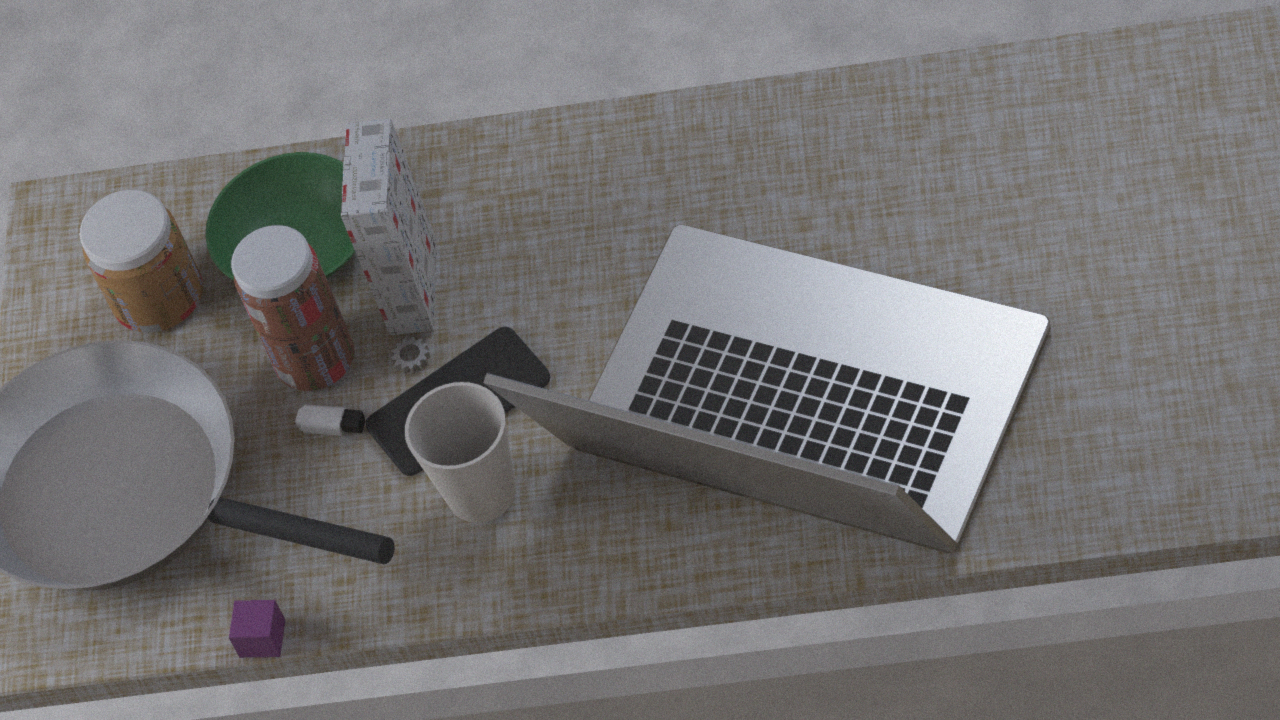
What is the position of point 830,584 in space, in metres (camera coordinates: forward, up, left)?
(2.804, -0.176, -0.150)

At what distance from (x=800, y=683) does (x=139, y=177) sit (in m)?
1.156

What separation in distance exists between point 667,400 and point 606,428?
0.176 m

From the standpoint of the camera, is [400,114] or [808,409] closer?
[808,409]

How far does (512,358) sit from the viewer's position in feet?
9.731

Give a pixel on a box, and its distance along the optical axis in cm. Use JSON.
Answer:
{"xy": [389, 226], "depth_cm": 288.0}

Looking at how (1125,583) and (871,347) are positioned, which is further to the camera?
(1125,583)

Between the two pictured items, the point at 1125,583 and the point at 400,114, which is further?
the point at 400,114

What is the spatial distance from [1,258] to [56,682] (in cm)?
125.8

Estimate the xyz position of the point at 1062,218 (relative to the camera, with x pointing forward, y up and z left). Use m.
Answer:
(2.959, 0.117, -0.350)

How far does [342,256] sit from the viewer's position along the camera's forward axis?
10.009 ft

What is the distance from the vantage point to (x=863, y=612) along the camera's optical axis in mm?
3607

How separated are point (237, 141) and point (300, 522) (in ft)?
4.291

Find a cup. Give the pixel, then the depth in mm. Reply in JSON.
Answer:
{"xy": [464, 449], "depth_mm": 2902}

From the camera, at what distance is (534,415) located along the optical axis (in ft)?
9.195

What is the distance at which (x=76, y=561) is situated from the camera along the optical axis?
2934mm

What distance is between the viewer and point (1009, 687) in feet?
7.254

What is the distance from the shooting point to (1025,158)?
299.9 centimetres

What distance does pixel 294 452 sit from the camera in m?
2.961
